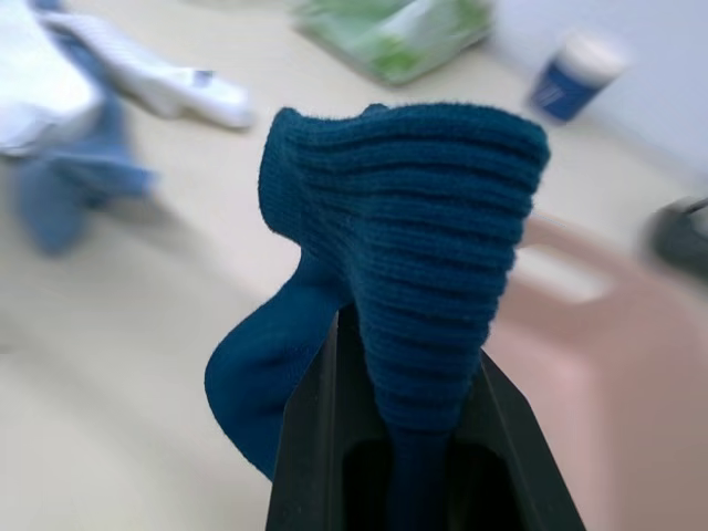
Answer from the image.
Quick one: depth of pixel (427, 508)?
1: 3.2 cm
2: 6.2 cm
2
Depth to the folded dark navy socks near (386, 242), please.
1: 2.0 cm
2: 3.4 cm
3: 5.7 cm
3
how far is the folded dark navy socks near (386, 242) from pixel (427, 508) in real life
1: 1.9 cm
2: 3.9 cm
2
